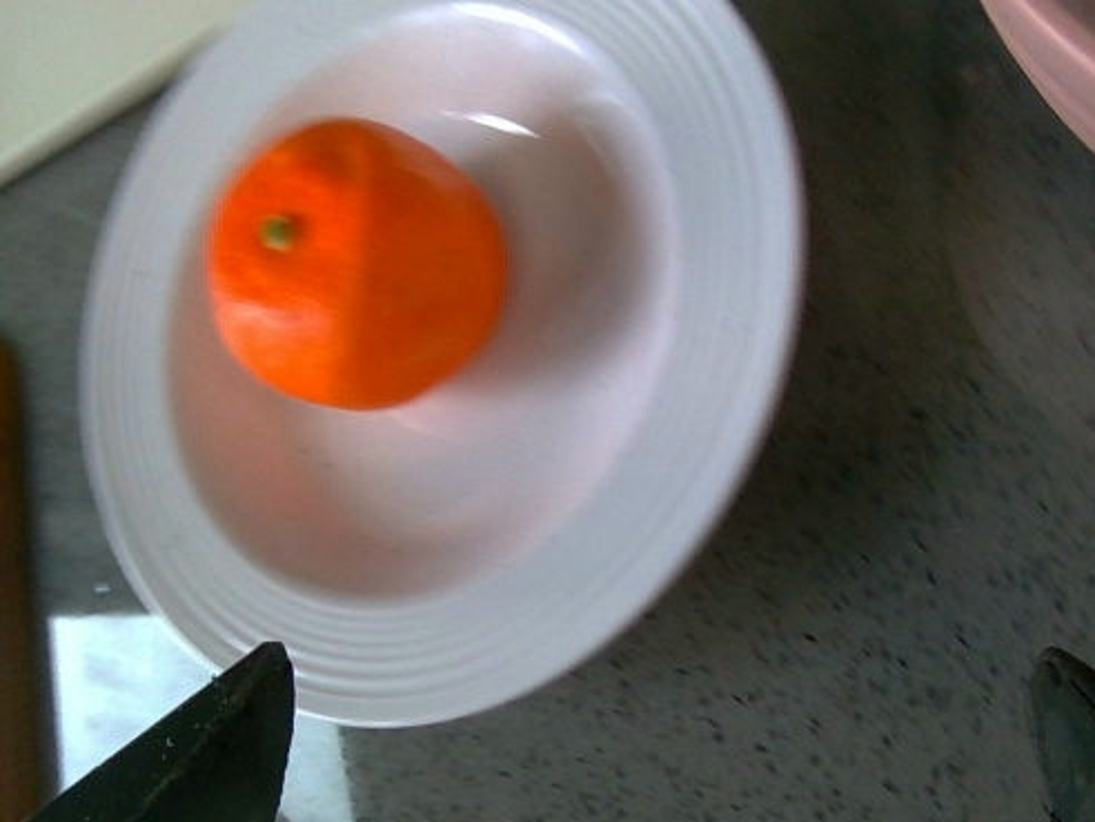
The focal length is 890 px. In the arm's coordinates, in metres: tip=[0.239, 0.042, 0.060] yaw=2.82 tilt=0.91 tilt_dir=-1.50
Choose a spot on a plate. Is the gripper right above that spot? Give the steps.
Plate: pixel (441, 551)
Going straight down, the gripper lands at: (838, 709)
Error right in the picture ~ -0.097 m
Error up in the picture ~ 0.039 m
Picture right, in the arm's axes = (cos(yaw), sin(yaw)) = (cos(2.82), sin(2.82)) = (-0.949, 0.316)
Picture up, in the arm's axes = (-sin(yaw), cos(yaw)) = (-0.316, -0.949)
Move = error right * picture right + error up * picture up = -0.097 * (-0.949, 0.316) + 0.039 * (-0.316, -0.949) = (0.080, -0.068) m
New position = tip + move = (0.239, 0.042) + (0.080, -0.068) = (0.319, -0.026) m
Distance to move = sqrt(0.080**2 + (-0.068)**2) = 0.105 m
Lined up (within 0.02 m)? 0.105 >= 0.02, so no
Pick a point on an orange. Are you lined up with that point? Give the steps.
Orange: pixel (357, 252)
Going straight down, the gripper lands at: (838, 709)
Error right in the picture ~ -0.088 m
Error up in the picture ~ 0.097 m
Picture right, in the arm's axes = (cos(yaw), sin(yaw)) = (cos(2.82), sin(2.82)) = (-0.949, 0.316)
Picture up, in the arm's axes = (-sin(yaw), cos(yaw)) = (-0.316, -0.949)
Move = error right * picture right + error up * picture up = -0.088 * (-0.949, 0.316) + 0.097 * (-0.316, -0.949) = (0.053, -0.120) m
New position = tip + move = (0.239, 0.042) + (0.053, -0.120) = (0.292, -0.078) m
Distance to move = sqrt(0.053**2 + (-0.120)**2) = 0.131 m
Lined up (within 0.02 m)? 0.131 >= 0.02, so no
